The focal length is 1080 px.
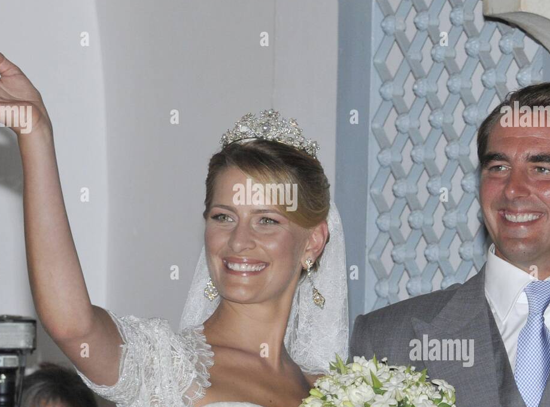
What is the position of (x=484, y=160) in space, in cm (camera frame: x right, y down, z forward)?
(53, -11, 275)

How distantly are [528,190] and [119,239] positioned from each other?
2.14 m

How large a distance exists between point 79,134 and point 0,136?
345 mm

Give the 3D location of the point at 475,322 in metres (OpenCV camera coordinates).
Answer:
(0.49, 0.29, 2.62)

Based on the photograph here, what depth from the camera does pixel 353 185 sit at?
3.94m

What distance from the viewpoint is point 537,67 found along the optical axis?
3585 millimetres

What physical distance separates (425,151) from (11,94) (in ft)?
6.82

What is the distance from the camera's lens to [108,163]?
4.42 meters

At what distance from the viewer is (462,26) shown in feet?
12.4

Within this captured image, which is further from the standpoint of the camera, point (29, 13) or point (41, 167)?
point (29, 13)

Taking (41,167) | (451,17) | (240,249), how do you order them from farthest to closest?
(451,17) > (240,249) > (41,167)

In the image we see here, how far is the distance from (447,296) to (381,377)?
2.16 ft

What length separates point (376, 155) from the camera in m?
3.95

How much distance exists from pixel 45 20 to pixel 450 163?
170 cm

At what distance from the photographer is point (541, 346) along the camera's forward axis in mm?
2547

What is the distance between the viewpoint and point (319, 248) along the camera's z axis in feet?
8.76

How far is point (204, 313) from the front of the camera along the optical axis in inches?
108

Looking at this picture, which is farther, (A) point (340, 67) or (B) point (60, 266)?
(A) point (340, 67)

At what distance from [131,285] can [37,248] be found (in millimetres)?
2344

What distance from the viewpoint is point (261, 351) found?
8.46ft

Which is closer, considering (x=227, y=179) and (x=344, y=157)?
(x=227, y=179)

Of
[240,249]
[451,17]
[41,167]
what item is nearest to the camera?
[41,167]

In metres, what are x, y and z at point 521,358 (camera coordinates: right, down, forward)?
(0.58, 0.36, 2.55)
